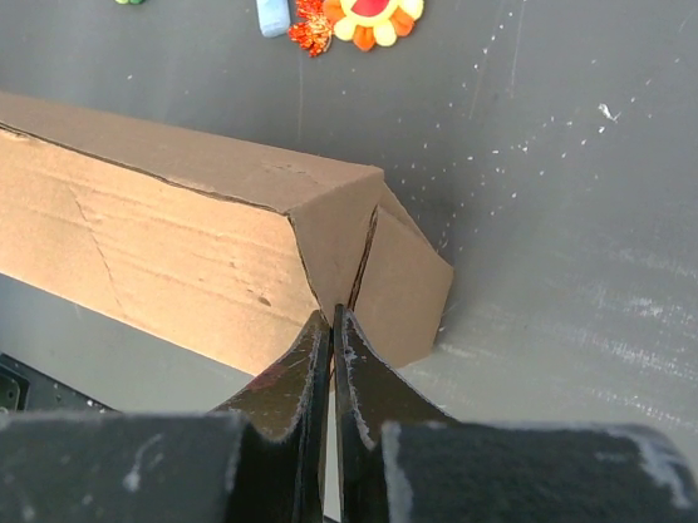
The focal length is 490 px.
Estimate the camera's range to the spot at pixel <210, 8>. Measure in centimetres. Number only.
38.3
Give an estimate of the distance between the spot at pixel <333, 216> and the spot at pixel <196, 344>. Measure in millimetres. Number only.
68
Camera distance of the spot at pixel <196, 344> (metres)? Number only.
0.176
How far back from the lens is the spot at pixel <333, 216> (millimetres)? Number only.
161
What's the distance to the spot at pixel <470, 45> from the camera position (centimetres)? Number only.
31.2
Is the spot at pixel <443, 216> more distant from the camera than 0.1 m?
yes
